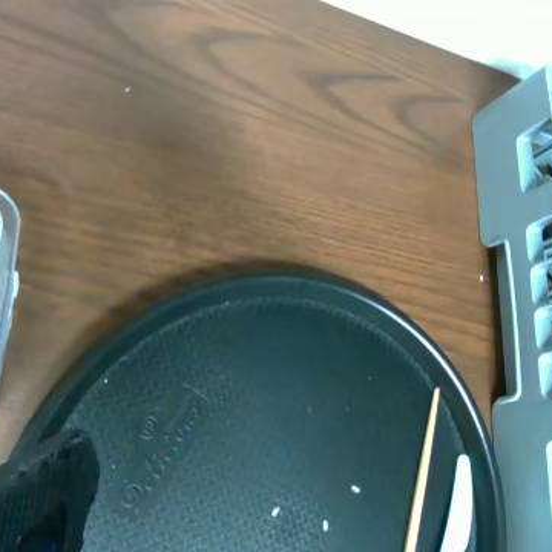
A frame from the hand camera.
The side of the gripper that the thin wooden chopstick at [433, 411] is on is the right.
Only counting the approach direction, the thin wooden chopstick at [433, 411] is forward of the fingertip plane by 25.8 cm.
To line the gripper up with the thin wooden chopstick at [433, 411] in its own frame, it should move 8.5 cm right and 21.6 cm down.
